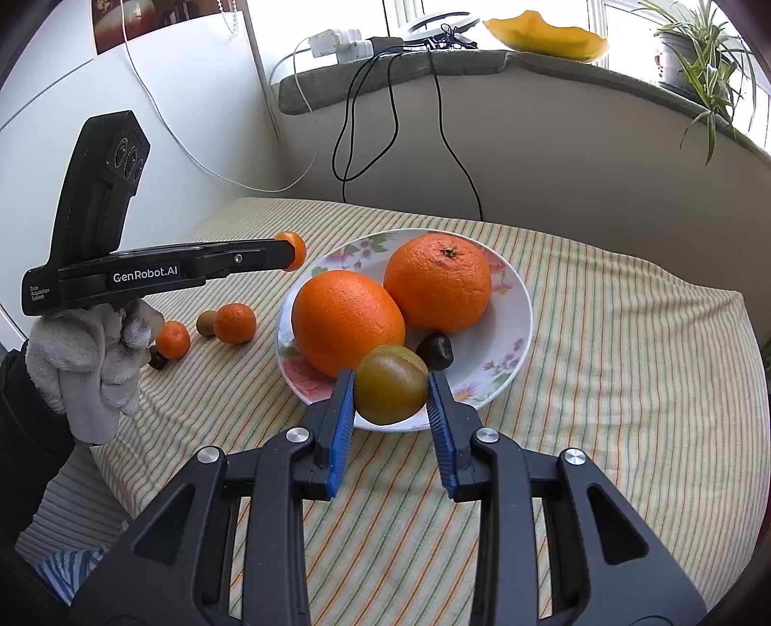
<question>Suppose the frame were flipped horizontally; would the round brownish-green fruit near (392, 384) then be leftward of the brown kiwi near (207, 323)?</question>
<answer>yes</answer>
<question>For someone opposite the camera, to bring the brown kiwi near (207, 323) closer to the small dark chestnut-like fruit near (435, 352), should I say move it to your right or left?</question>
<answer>left</answer>
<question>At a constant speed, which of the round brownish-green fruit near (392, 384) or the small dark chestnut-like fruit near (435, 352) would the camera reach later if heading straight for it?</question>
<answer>the small dark chestnut-like fruit</answer>
